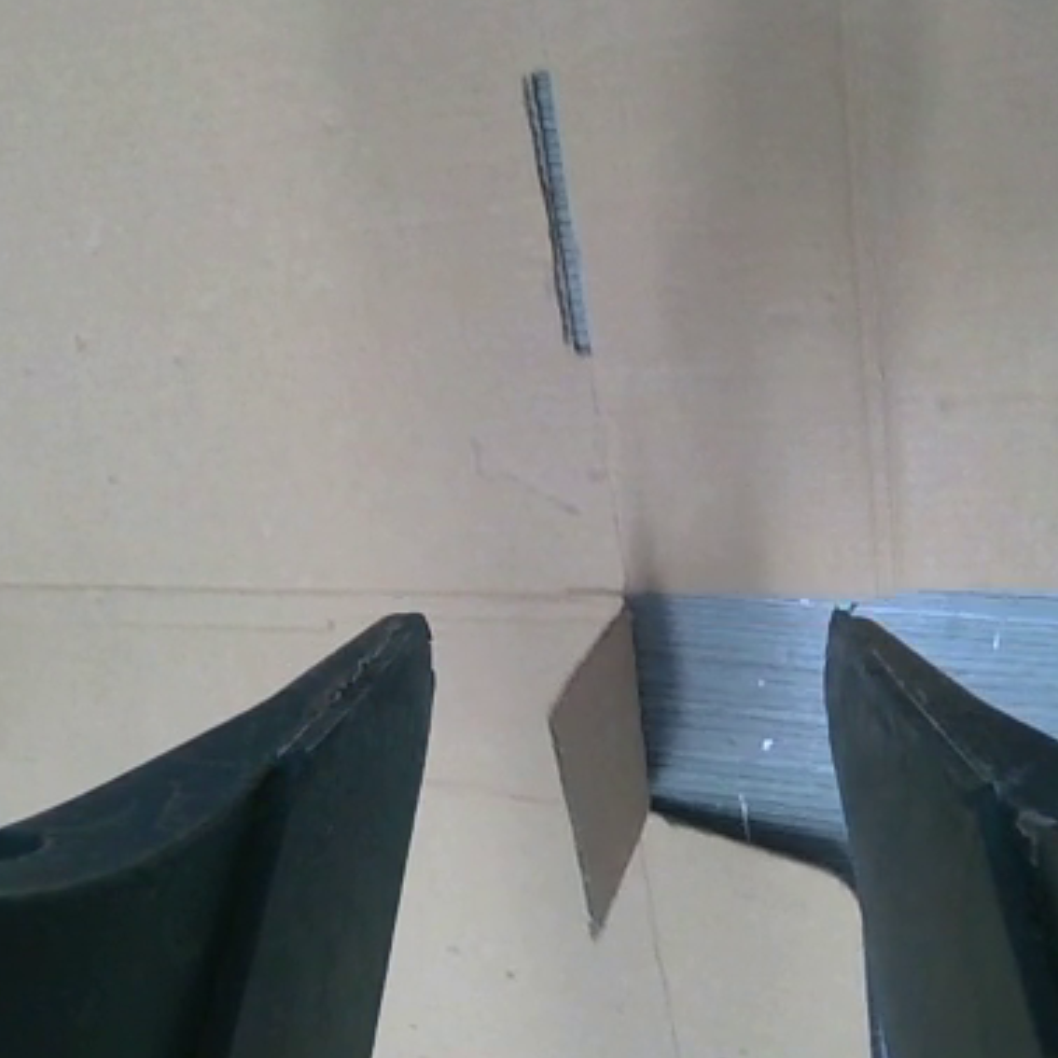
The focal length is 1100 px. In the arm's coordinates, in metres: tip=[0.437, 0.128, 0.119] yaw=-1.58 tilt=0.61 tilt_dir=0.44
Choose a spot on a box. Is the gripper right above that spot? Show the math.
Box: at (258, 236)
Where the gripper would land: (760, 433)
Error right in the picture ≈ -0.121 m
Error up in the picture ≈ 0.040 m
Picture right, in the arm's axes = (cos(yaw), sin(yaw)) = (cos(-1.58), sin(-1.58)) = (-0.009, -1.000)
Picture up, in the arm's axes = (-sin(yaw), cos(yaw)) = (1.000, -0.009)
Move = error right × picture right + error up × picture up = -0.121 × (-0.009, -1.000) + 0.040 × (1.000, -0.009) = (0.041, 0.121) m
New position = tip + move = (0.437, 0.128) + (0.041, 0.121) = (0.478, 0.249) m
Length of the move = √(0.041² + 0.121²) = 0.128 m
Lined up (within 0.02 m)? 0.128 ≥ 0.02, so no
